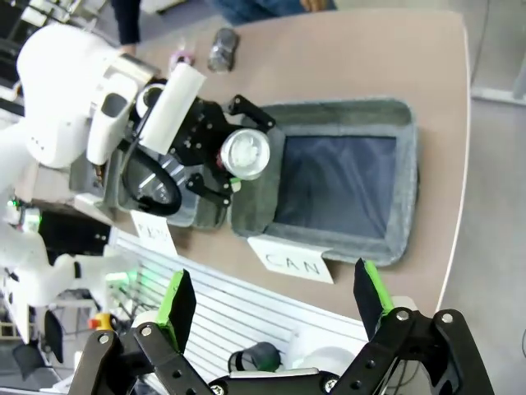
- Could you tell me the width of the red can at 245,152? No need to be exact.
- That'd be about 49 millimeters.
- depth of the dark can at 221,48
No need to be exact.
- 647 millimeters.
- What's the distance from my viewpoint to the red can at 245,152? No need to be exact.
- It's about 296 millimeters away.
